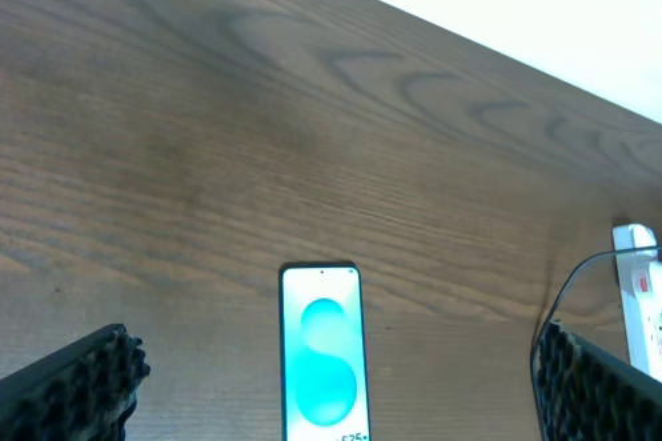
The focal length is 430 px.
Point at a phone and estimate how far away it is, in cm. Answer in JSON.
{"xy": [321, 316], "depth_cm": 36.9}
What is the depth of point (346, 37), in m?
0.468
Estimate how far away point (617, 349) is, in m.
0.539
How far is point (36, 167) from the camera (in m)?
0.309
